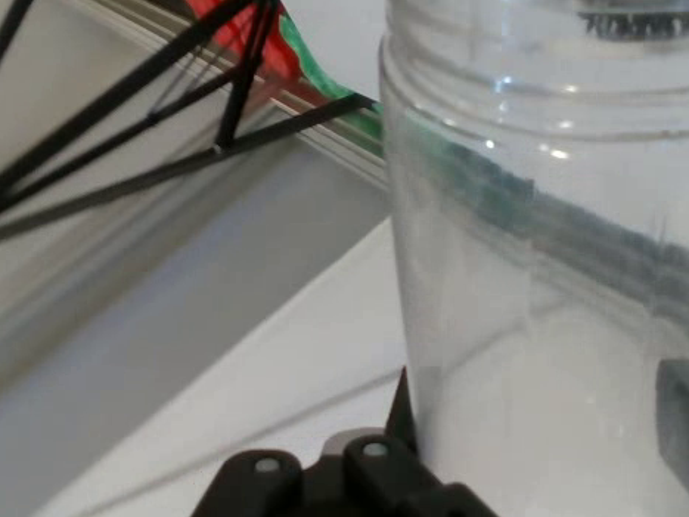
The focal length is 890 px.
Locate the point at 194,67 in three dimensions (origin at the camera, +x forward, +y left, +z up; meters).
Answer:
(1.324, 0.221, 0.282)

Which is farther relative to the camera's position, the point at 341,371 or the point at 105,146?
the point at 105,146

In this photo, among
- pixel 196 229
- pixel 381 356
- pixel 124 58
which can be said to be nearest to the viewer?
pixel 381 356

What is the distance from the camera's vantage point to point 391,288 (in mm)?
904

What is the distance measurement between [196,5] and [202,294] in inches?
16.51

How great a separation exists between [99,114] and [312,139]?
0.946 feet

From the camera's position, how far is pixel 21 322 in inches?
43.86

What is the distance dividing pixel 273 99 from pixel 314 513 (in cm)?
104.5

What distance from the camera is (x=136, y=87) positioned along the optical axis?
918 mm

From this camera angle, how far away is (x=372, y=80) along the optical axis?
75.8 centimetres

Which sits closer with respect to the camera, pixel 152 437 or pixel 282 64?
pixel 152 437

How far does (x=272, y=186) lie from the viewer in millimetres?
1135

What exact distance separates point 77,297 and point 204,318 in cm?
20.2

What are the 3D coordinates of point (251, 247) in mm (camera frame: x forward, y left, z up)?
(1072, 111, 13)

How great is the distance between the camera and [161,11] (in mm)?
1515

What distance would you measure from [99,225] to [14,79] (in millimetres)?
753

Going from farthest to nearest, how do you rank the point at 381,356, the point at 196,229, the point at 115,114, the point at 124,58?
the point at 124,58 → the point at 115,114 → the point at 196,229 → the point at 381,356

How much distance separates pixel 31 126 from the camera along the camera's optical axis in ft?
5.191

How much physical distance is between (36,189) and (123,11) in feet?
2.442

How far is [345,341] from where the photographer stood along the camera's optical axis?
0.884 metres

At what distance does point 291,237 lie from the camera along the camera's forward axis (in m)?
1.048

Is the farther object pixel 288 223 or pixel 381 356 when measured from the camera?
pixel 288 223

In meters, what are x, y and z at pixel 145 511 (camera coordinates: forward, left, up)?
(0.856, 0.186, -0.238)
